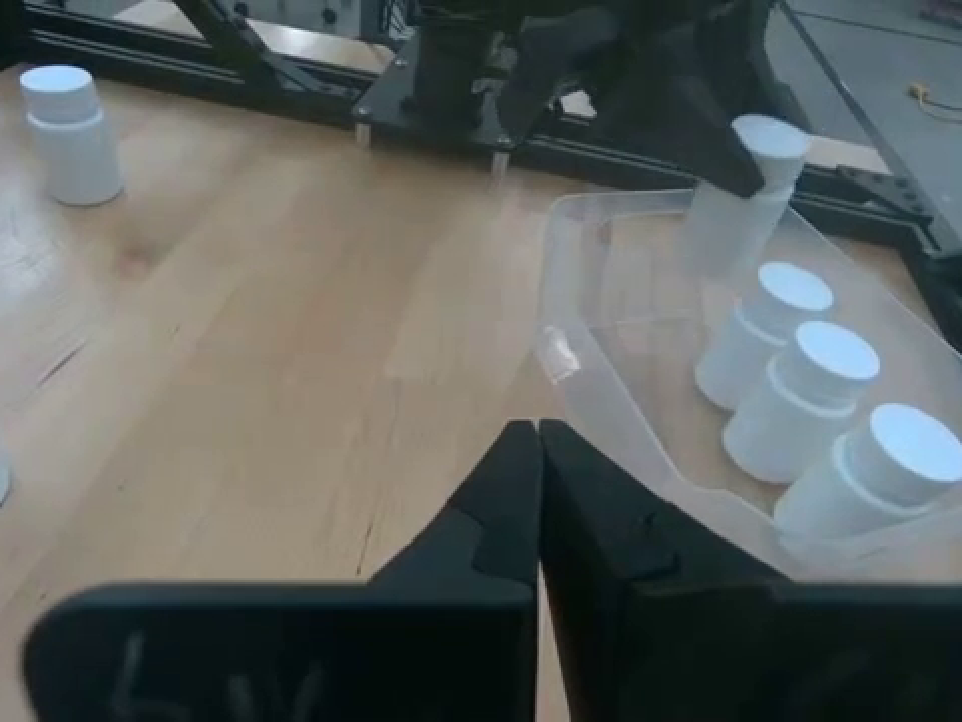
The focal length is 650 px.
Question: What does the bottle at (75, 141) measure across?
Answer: I'd put it at 40 mm.

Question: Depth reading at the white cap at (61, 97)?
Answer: Around 349 mm.

